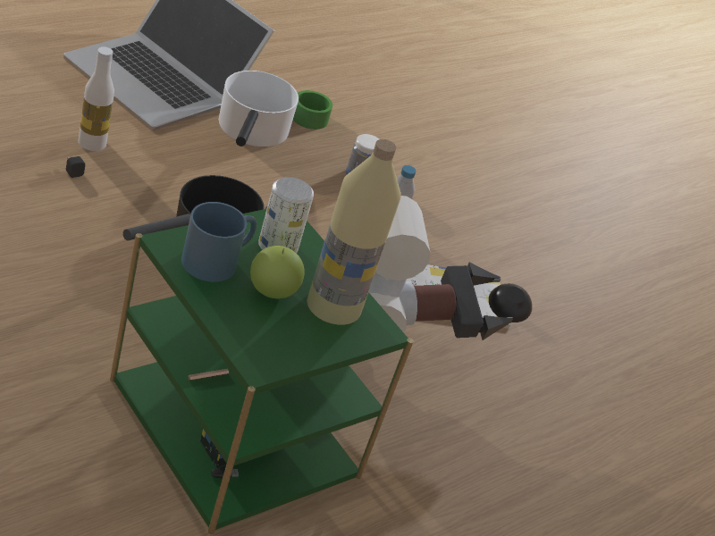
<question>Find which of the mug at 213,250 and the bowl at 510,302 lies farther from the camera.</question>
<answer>The bowl.</answer>
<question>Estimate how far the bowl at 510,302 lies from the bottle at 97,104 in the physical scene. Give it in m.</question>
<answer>~0.95 m.</answer>
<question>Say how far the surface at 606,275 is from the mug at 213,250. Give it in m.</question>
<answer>~1.18 m.</answer>
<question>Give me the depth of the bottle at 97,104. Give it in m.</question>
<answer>~2.58 m.</answer>
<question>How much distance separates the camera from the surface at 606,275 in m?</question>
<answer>~2.77 m.</answer>
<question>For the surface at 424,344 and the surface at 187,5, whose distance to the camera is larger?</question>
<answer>The surface at 187,5.</answer>
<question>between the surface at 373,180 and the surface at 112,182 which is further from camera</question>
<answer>The surface at 112,182.</answer>
